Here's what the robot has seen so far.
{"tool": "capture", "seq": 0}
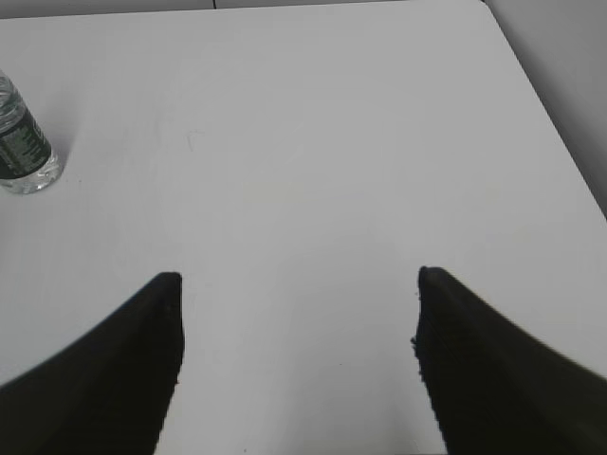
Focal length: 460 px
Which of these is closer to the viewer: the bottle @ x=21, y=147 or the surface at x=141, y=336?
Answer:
the surface at x=141, y=336
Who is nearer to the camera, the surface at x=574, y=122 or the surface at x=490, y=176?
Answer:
the surface at x=490, y=176
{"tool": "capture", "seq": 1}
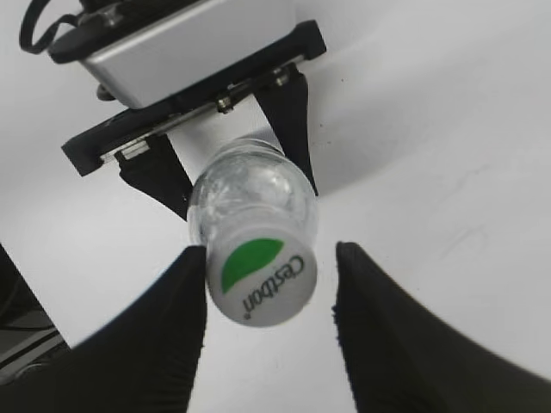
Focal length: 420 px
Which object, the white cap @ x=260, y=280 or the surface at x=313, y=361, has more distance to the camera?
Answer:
the surface at x=313, y=361
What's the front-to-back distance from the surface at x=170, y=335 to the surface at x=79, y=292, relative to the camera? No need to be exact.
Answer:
23 centimetres
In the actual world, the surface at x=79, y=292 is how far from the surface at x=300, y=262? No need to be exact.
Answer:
26 centimetres
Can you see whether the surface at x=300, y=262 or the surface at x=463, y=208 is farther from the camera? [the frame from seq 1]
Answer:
the surface at x=463, y=208
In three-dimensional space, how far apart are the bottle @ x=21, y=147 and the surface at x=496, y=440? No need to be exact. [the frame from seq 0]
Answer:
43 centimetres
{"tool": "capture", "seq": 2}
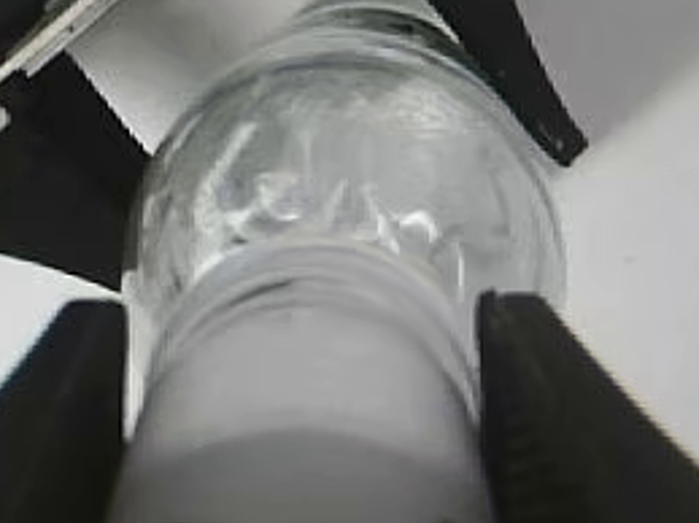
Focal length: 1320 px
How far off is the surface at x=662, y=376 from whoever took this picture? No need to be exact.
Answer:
29 centimetres
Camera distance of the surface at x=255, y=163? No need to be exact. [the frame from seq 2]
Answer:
16 centimetres
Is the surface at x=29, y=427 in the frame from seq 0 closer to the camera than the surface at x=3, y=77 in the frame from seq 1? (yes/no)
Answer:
yes
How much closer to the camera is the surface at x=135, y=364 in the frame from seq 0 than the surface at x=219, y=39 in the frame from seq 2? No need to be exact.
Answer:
19 centimetres
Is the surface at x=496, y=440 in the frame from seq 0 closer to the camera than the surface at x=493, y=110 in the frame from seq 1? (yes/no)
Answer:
yes
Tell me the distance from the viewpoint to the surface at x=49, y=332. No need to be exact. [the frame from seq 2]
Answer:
11 centimetres
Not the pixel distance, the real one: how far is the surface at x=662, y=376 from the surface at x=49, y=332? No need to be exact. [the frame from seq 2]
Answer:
20 centimetres
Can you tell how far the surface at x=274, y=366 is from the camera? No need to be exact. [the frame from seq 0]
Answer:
35 centimetres
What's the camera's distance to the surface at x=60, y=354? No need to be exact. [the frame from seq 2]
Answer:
11 centimetres
